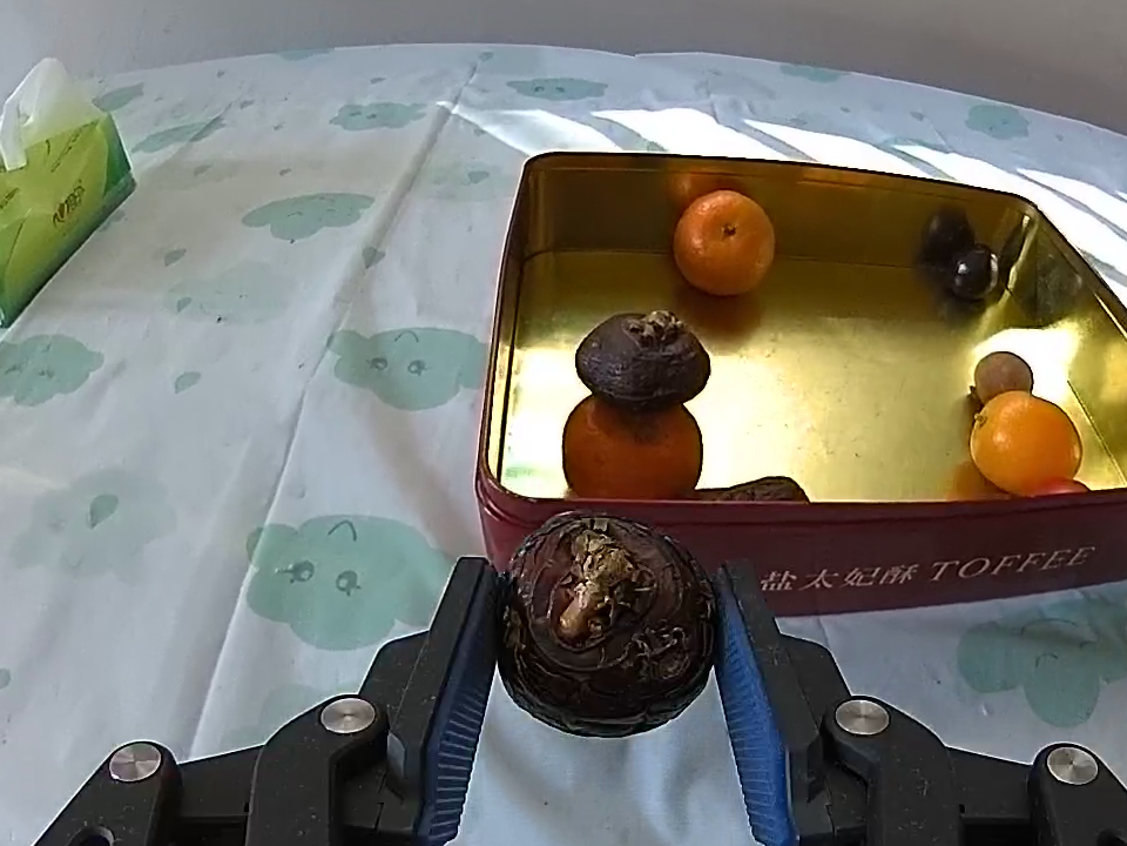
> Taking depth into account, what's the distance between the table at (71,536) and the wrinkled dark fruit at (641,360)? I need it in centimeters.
approx 19.8 centimeters
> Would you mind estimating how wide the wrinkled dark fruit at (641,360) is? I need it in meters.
That'd be about 0.036 meters.
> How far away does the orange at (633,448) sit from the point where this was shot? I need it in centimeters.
It's roughly 19.5 centimeters from the lens.
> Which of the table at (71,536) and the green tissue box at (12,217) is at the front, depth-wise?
The table.
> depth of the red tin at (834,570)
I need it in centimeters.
17.6 centimeters from the camera.
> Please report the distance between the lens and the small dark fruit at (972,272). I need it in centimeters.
Roughly 29.8 centimeters from the viewpoint.
